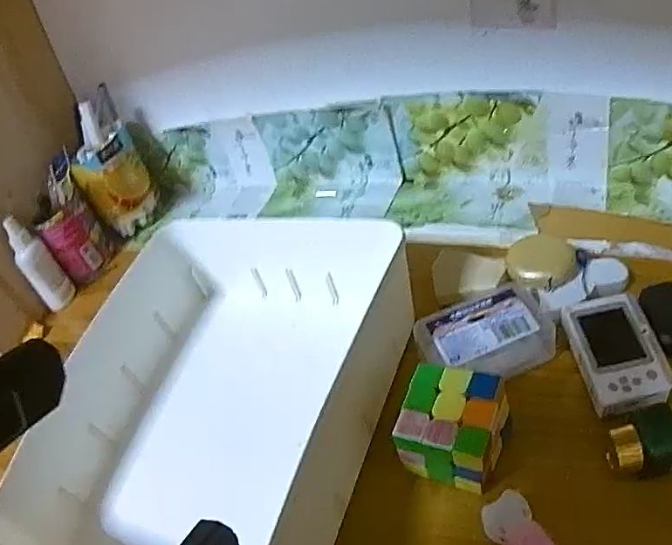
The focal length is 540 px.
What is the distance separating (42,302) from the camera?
618 mm

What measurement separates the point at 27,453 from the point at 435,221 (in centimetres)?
40.7

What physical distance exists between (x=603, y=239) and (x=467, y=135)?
166 mm

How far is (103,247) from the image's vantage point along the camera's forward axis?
2.109 feet

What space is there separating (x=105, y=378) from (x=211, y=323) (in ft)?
0.376

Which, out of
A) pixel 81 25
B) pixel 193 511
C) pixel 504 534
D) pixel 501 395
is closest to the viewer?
pixel 504 534

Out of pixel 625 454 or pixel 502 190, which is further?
pixel 502 190

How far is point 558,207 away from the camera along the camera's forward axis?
0.475 meters

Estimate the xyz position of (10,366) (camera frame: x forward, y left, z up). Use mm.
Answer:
(114, 82, -18)

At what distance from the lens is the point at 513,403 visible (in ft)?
1.127

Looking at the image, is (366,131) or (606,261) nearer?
(606,261)

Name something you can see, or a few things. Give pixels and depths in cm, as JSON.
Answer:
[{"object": "green bottle", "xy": [647, 441], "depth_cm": 25.7}, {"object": "cube", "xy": [455, 415], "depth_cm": 29.0}, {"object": "handheld console", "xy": [620, 350], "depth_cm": 31.9}]

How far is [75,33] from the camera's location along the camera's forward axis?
1.879 ft

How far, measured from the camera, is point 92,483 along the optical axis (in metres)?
0.397

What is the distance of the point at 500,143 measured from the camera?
0.497 metres

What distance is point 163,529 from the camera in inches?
14.02

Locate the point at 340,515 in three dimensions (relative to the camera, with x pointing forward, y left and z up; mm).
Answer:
(309, 1, -148)

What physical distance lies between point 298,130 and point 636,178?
0.349 meters
